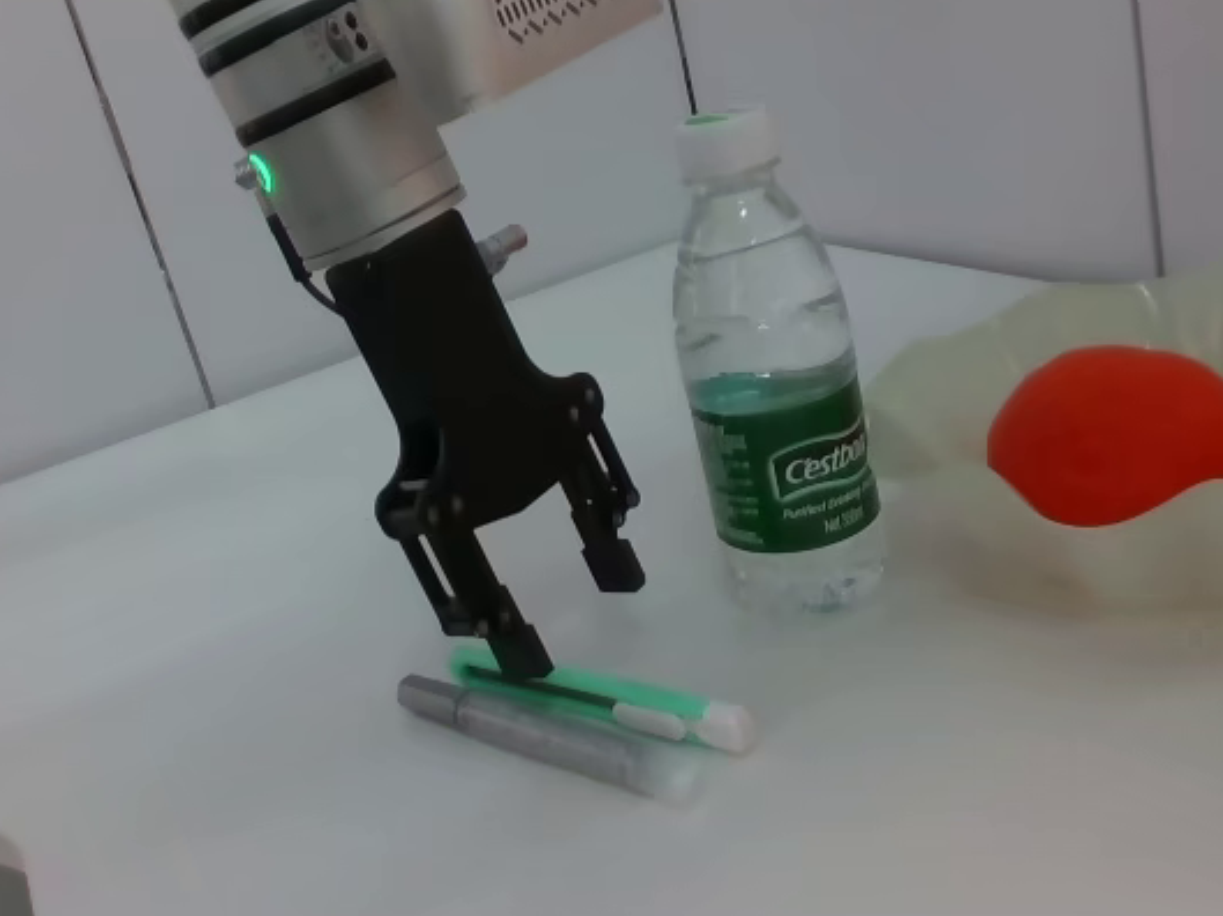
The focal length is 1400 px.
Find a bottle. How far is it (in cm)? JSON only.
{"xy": [766, 350], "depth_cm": 46.6}
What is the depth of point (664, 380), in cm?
78.1
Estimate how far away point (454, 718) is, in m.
0.483
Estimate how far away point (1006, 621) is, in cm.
46.6
